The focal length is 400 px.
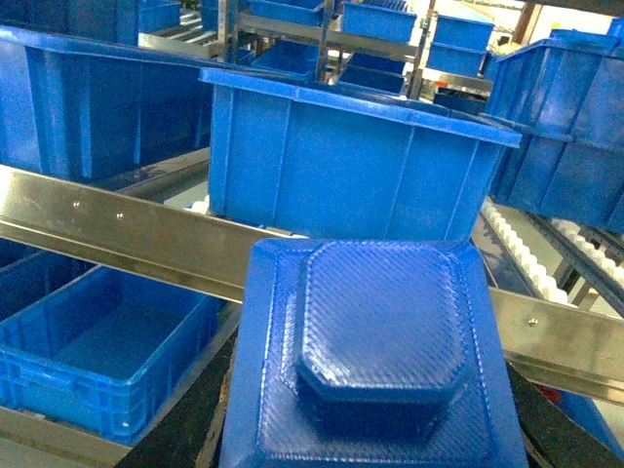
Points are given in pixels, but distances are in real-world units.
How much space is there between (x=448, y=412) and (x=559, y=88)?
90.0cm

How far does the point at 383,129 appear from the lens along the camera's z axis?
42.0cm

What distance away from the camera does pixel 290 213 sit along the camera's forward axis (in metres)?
0.471

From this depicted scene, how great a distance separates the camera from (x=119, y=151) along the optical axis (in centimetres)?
52.8

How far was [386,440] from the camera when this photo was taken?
0.061 m

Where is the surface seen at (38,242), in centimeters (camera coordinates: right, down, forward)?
(-34.4, -0.2, 47.9)

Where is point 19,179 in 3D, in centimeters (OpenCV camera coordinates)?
(-34.4, -7.3, 44.9)

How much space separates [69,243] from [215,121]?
23.3 centimetres

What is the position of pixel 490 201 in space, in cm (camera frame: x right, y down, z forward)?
(37.8, -9.4, 86.9)

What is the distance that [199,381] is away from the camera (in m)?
0.075

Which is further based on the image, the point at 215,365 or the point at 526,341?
the point at 526,341

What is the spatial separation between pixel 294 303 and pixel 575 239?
2.670ft

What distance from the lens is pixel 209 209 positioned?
0.484 metres

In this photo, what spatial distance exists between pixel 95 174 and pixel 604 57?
0.882 meters

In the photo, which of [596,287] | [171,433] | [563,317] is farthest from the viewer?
[596,287]

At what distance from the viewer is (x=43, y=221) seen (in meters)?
0.471

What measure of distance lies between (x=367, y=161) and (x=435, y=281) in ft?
1.259

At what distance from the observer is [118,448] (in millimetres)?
733

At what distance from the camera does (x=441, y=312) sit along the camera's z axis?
6.5 cm

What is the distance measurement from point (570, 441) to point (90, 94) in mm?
535

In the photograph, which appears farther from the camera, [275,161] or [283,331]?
[275,161]

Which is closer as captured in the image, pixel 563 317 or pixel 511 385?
pixel 511 385

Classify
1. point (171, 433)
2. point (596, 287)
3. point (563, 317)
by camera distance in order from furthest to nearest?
point (596, 287) > point (563, 317) > point (171, 433)
